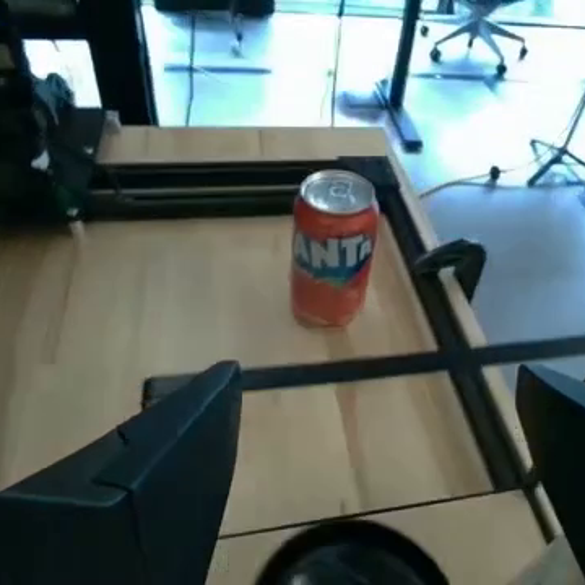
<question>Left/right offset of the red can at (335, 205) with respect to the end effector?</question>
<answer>left 16 mm</answer>
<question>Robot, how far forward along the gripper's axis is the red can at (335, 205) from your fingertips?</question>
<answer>279 mm</answer>
